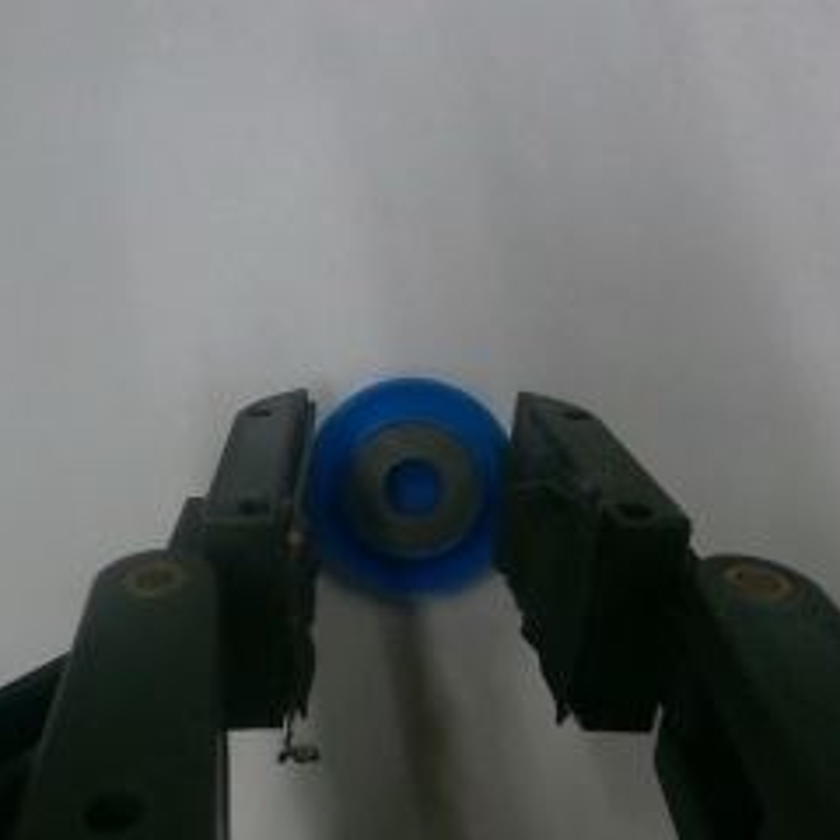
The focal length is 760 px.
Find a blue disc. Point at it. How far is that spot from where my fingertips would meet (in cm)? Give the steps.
Where the fingertips would meet: at (394, 463), depth ≈ 11.2 cm
Blue disc: at (411, 442), depth ≈ 8.7 cm
Forward = object depth − fingertip depth = 8.7 − 11.2 = -2.5 cm
Right of the fingertips ≈ 0.0 cm
Down from the fingertips ≈ -0.4 cm
Total distance = √(forward² + right² + down²) = √((-2.5)² + 0.0² + (-0.4)²) = 2.5 cm
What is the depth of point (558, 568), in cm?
7.7
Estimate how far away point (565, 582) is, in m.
0.076
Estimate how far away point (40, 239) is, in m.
0.120
